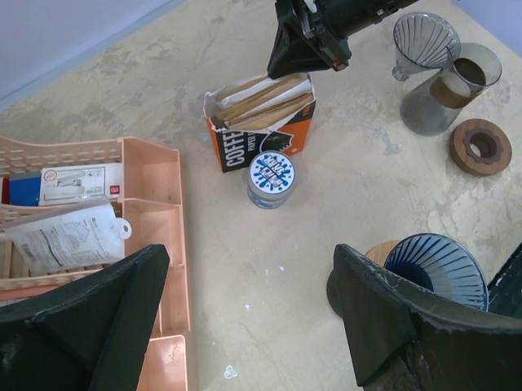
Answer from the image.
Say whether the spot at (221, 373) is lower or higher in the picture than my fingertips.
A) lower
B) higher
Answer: A
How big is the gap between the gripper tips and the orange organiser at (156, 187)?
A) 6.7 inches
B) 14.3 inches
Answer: B
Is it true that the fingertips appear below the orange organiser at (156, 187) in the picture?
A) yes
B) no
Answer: A
